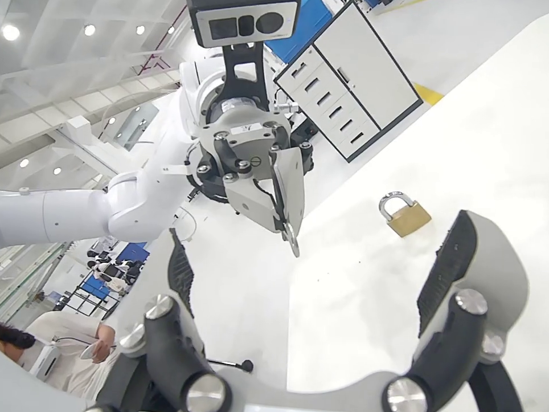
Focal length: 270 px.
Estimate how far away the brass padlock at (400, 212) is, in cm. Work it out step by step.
Physical size: about 4.0 cm
Endpoints: (388, 223), (414, 202)
Size in pixels = sqrt((414 - 388)^2 + (223 - 202)^2) = 33 px
Distance from the camera = focal length * physical size / size in pixels = 270 * 4.0 / 33 = 32.7 cm
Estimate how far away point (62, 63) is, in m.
4.161
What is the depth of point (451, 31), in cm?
269.1
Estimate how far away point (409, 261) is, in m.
0.318
